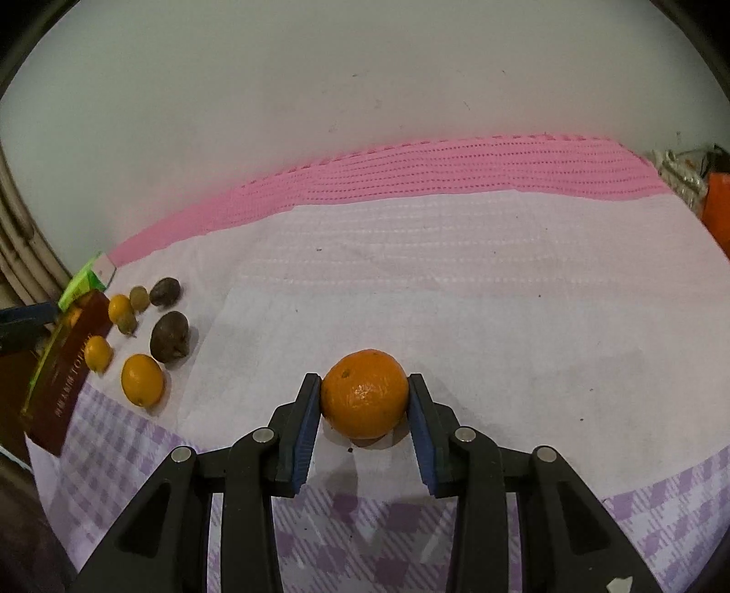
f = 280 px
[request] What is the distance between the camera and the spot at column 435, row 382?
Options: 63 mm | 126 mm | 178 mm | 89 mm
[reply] 126 mm
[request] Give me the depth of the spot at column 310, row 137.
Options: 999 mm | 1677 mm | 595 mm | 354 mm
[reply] 354 mm
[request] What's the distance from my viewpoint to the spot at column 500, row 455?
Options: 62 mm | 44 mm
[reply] 62 mm
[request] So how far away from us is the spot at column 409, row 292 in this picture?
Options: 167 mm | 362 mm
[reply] 167 mm
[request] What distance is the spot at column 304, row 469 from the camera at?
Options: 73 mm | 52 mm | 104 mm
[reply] 73 mm
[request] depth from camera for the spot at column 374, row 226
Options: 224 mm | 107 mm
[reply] 224 mm
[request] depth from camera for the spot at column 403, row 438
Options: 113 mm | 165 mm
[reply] 113 mm
